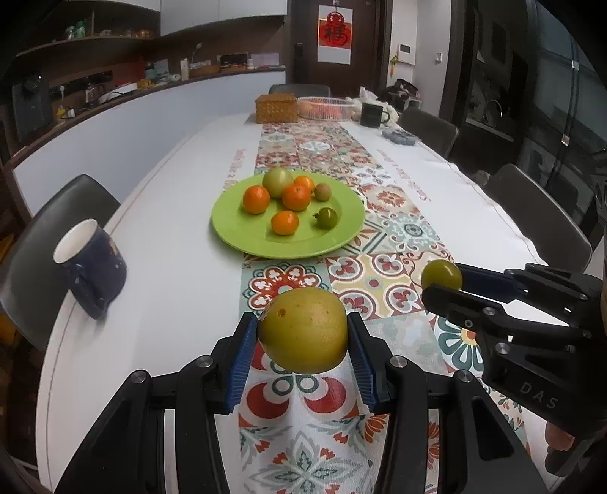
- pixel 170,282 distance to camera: 25.3 cm
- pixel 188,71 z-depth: 130.6 cm
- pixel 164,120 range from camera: 125.1 cm
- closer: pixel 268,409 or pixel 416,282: Pixel 268,409
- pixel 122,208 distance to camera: 37.7 cm
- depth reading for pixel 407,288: 25.4 cm
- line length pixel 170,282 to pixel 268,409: 18.6 cm
